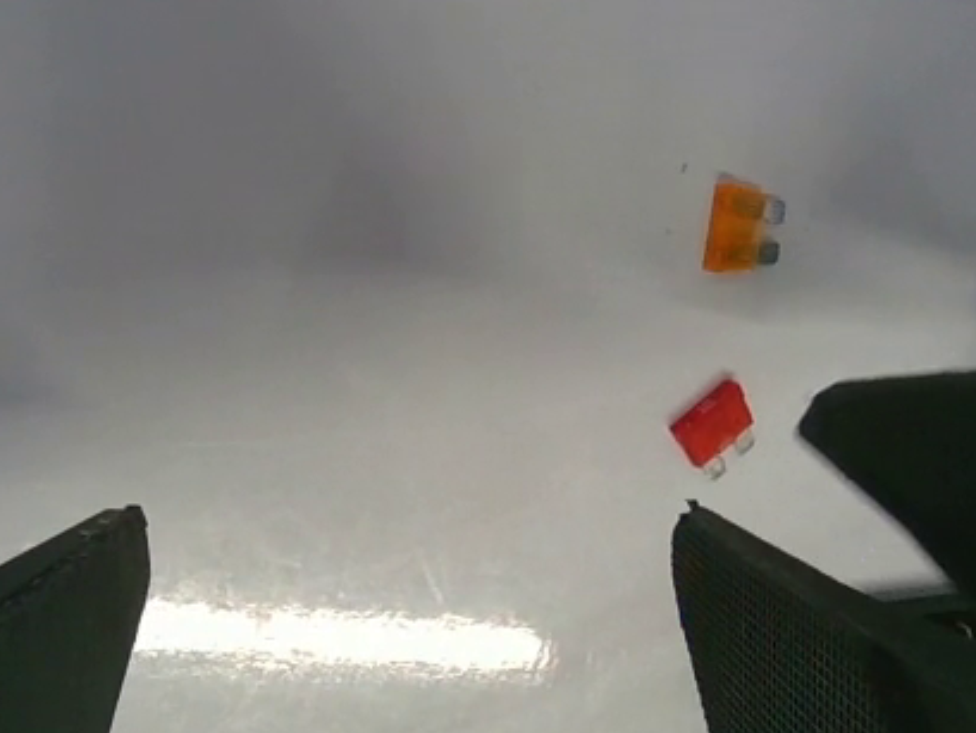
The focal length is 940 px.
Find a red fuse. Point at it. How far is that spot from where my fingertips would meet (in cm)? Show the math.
Where the fingertips would meet: at (368, 520), depth ≈ 15.0 cm
Red fuse: at (712, 428), depth ≈ 21.8 cm
Forward = object depth − fingertip depth = 21.8 − 15.0 = 6.8 cm
Right of the fingertips ≈ 7.7 cm
Down from the fingertips ≈ -1.3 cm
Straight-line distance = √(forward² + right² + down²) = √(6.8² + 7.7² + (-1.3)²) = 10.4 cm
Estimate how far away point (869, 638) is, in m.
0.090
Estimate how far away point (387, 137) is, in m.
0.178
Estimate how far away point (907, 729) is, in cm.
7.9
